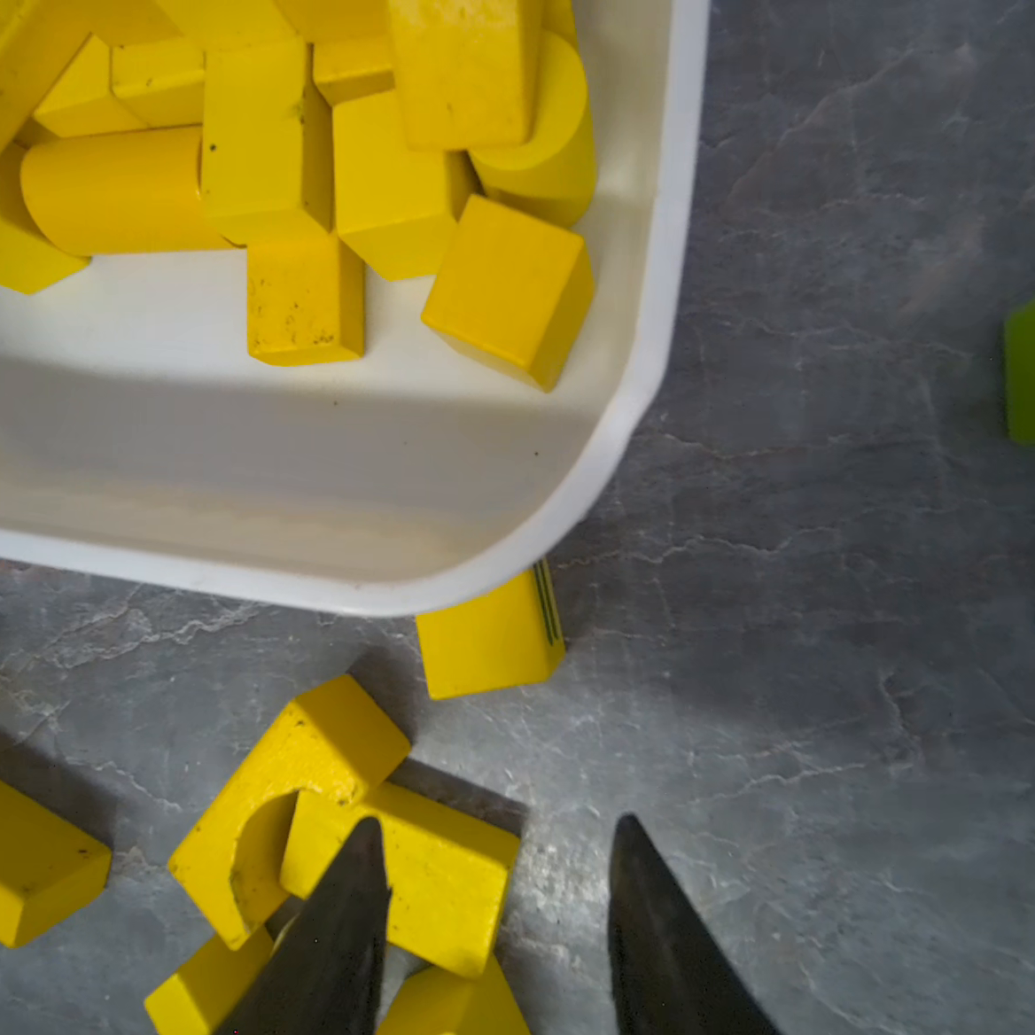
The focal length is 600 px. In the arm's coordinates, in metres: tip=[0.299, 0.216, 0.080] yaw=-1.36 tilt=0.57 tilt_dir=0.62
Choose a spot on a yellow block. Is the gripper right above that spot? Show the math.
Yellow block: pixel (4, 861)
Going straight down, the gripper lands at: (555, 736)
Gap right in the image ≈ -0.161 m
Gap up in the image ≈ -0.040 m
Image right, in the arm's axes = (cos(yaw), sin(yaw)) = (cos(-1.36), sin(-1.36)) = (0.209, -0.978)
Image up, in the arm's axes = (-sin(yaw), cos(yaw)) = (0.978, 0.209)
Move = gap right × image right + gap up × image up = -0.161 × (0.209, -0.978) + (-0.040) × (0.978, 0.209) = (-0.073, 0.149) m
Goal = tip + move = (0.299, 0.216) + (-0.073, 0.149) = (0.226, 0.365) m
Length of the move = √((-0.073)² + 0.149²) = 0.166 m
Lined up (within 0.02 m)? 0.166 ≥ 0.02, so no
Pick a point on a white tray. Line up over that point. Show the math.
White tray: pixel (69, 426)
Going straight down, the gripper lands at: (555, 736)
Gap right in the image ≈ -0.162 m
Gap up in the image ≈ 0.085 m
Image right, in the arm's axes = (cos(yaw), sin(yaw)) = (cos(-1.36), sin(-1.36)) = (0.209, -0.978)
Image up, in the arm's axes = (-sin(yaw), cos(yaw)) = (0.978, 0.209)
Move = gap right × image right + gap up × image up = -0.162 × (0.209, -0.978) + 0.085 × (0.978, 0.209) = (0.049, 0.176) m
Goal = tip + move = (0.299, 0.216) + (0.049, 0.176) = (0.348, 0.392) m
Length of the move = √(0.049² + 0.176²) = 0.183 m
Lined up already (within 0.02 m)? 0.183 ≥ 0.02, so no
